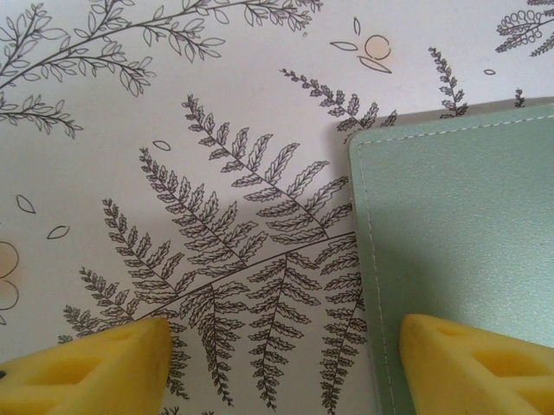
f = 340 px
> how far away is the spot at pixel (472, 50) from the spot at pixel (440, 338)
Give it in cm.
8.1
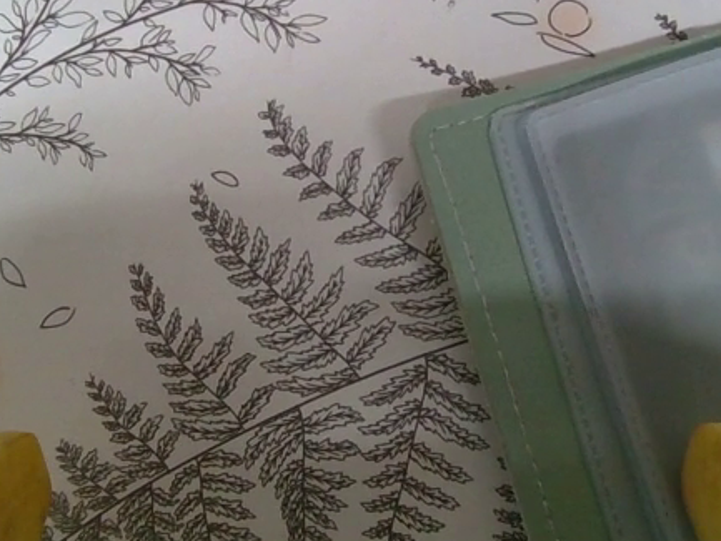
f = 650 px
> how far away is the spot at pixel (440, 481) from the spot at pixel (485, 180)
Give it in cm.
5.0
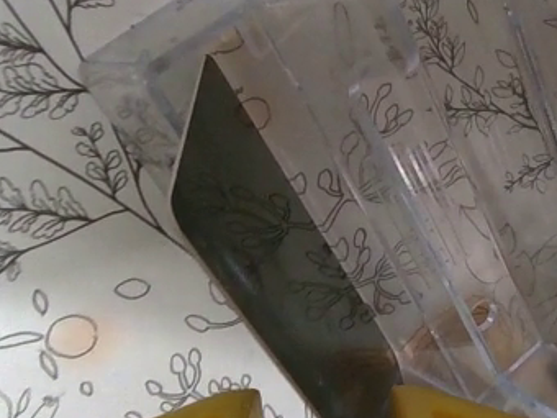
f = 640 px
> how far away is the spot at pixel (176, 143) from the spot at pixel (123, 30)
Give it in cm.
2.2
